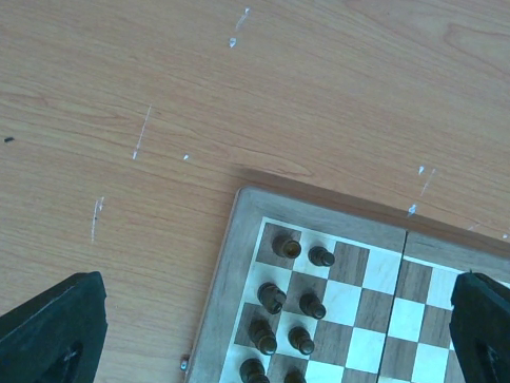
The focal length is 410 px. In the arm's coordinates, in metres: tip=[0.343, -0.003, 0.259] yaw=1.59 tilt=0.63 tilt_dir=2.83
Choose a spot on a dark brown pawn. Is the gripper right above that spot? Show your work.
Dark brown pawn: at (312, 306)
Going straight down, the gripper lands at: (208, 239)
Offset right in the picture ≈ 0.071 m
Offset up in the picture ≈ -0.045 m
Picture right, in the arm's axes = (cos(yaw), sin(yaw)) = (cos(1.59), sin(1.59)) = (-0.019, 1.000)
Picture up, in the arm's axes = (-sin(yaw), cos(yaw)) = (-1.000, -0.019)
Move = offset right × picture right + offset up × picture up = 0.071 × (-0.019, 1.000) + (-0.045) × (-1.000, -0.019) = (0.044, 0.072) m
Target = tip + move = (0.343, -0.003) + (0.044, 0.072) = (0.387, 0.069) m
Distance to move = √(0.044² + 0.072²) = 0.084 m
Lined up (within 0.02 m)? 0.084 ≥ 0.02, so no
